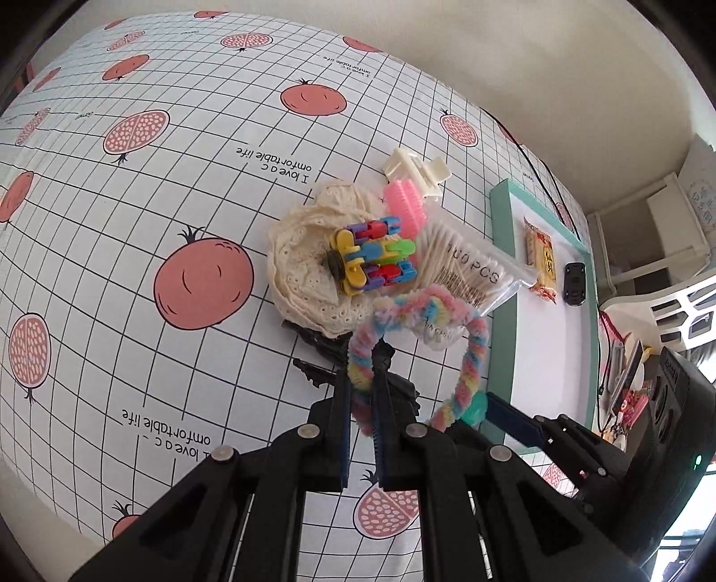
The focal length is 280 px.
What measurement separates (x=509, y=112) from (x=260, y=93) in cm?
46.8

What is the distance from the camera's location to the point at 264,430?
157 millimetres

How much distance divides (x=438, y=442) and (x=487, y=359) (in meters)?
0.186

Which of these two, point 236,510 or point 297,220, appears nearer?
point 236,510

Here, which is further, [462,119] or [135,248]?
[462,119]

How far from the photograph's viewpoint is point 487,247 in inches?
6.44

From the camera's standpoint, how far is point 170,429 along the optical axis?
0.440 ft

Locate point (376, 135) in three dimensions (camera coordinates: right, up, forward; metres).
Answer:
(0.019, 0.175, 0.239)

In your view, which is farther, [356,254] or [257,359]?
[257,359]

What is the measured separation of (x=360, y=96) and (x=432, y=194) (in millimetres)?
163

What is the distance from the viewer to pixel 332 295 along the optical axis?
149 mm

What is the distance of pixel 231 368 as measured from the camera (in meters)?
0.158

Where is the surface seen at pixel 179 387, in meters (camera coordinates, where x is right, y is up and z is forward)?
(-0.112, -0.050, 0.143)

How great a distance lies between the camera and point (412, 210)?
0.193 meters

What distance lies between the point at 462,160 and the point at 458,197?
6.8 cm

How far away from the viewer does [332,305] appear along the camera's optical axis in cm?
15.0

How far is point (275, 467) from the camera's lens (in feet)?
0.207
